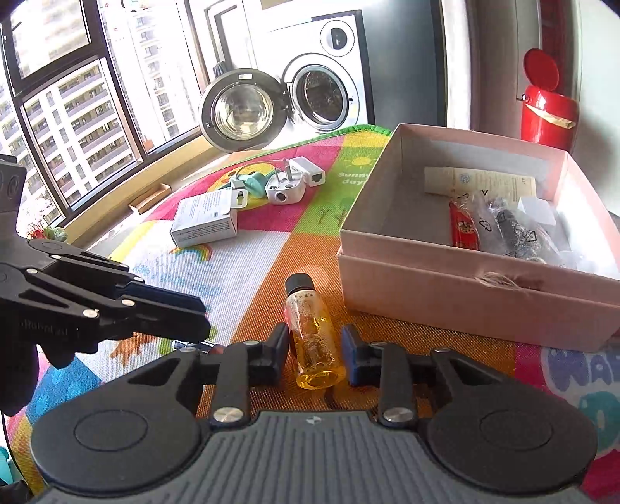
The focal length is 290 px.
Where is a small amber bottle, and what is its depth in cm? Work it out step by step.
Position in the image: (312, 341)
Edges: (291, 334), (333, 327)
Apparent span = sqrt((333 - 291)^2 + (334 - 327)^2) = 43 px
Physical span ≈ 2.0 cm
Distance = focal length * physical span / apparent span = 290 * 2.0 / 43 = 13.5 cm
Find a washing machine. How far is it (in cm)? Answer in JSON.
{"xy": [318, 97], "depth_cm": 139.6}
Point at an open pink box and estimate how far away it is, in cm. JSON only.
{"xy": [477, 279], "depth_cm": 13.6}
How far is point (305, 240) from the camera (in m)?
0.266
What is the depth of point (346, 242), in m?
0.161
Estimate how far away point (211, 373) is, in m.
0.085
